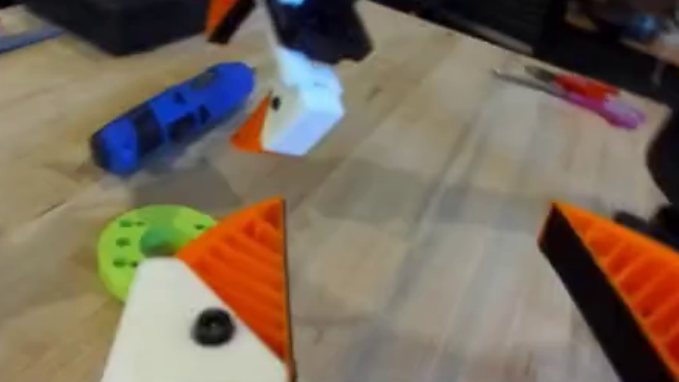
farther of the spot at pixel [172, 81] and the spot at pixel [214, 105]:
The spot at pixel [172, 81]
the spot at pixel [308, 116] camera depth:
0.351 metres
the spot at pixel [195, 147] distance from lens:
0.498 metres
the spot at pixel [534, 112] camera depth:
0.750 metres
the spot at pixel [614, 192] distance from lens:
0.626 metres
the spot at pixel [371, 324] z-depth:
0.383 metres
